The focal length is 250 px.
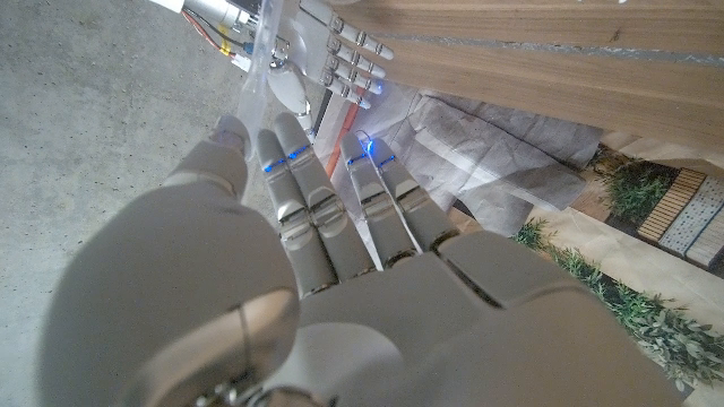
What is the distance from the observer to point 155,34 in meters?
0.56

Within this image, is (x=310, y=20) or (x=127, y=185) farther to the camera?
(x=127, y=185)

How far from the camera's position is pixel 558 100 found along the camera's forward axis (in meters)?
0.45

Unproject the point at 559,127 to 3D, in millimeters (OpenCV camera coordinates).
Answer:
(426, -159, 532)

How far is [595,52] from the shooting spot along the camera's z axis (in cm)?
30.4

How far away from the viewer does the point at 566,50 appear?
12.62 inches

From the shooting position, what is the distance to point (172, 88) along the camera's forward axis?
62.5 centimetres

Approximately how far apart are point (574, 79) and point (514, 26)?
13.9cm

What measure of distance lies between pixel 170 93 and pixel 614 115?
922mm

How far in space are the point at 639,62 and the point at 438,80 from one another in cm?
35.7

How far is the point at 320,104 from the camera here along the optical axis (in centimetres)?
94.8

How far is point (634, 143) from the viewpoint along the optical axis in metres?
0.46

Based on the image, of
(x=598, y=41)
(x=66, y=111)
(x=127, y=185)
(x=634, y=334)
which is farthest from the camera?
(x=127, y=185)

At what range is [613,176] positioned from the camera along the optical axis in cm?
46.5

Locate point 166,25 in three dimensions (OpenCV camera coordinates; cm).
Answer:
(-42.8, -38.2, 57.2)

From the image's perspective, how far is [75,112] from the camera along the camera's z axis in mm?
524

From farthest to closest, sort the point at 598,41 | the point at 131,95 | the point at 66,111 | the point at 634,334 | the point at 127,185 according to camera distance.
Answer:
the point at 127,185 → the point at 131,95 → the point at 66,111 → the point at 634,334 → the point at 598,41

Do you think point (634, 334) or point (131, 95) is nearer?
point (634, 334)

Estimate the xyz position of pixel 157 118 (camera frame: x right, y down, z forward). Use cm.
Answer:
(-49.1, -20.7, 62.6)

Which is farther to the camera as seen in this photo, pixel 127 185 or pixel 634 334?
pixel 127 185

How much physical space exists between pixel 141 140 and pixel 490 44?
0.77 meters

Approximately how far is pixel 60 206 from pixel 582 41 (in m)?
0.97

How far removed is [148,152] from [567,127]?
0.97 meters
